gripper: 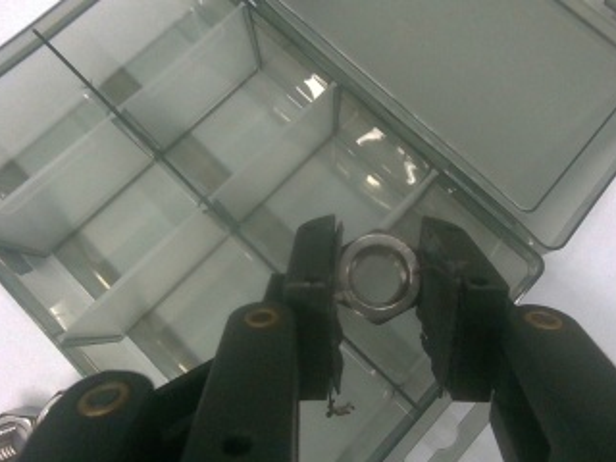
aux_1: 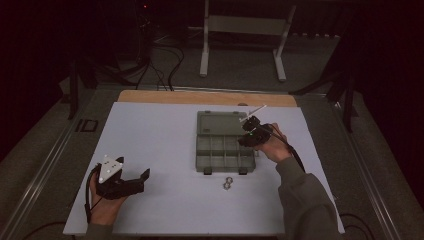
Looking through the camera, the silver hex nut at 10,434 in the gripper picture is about 6.5 inches away.
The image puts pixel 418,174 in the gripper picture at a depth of 7.2 inches.
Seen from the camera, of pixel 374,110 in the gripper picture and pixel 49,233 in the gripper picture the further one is pixel 49,233 in the gripper picture.
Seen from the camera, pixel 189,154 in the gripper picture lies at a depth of 7.5 inches.
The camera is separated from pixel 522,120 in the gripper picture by 7.2 inches.
